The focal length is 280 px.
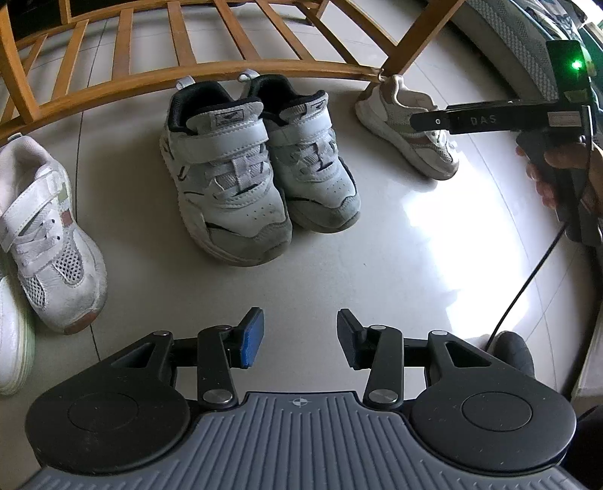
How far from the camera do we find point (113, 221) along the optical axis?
7.71 inches

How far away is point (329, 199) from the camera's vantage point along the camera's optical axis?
0.717 ft

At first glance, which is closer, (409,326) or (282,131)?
(282,131)

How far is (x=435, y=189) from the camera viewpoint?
327 mm

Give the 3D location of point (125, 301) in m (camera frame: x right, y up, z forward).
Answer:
(-0.129, -0.039, 0.182)

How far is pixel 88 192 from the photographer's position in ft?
0.638

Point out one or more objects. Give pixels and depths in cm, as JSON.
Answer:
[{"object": "wooden rack", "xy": [211, 72], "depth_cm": 21.6}]

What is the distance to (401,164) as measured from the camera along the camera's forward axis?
31.7cm

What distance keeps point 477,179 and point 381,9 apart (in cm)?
55.3

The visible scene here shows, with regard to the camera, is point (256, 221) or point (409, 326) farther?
point (409, 326)

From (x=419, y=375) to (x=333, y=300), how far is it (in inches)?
4.26

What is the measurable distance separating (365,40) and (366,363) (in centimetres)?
54.0

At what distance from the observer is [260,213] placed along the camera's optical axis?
195 millimetres

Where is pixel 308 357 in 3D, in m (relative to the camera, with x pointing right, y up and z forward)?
(0.007, -0.085, 0.213)

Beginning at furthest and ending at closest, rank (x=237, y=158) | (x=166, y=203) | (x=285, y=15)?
1. (x=285, y=15)
2. (x=166, y=203)
3. (x=237, y=158)

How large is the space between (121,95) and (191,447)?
0.865ft

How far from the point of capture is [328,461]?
0.142 feet

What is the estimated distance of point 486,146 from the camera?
0.437 meters
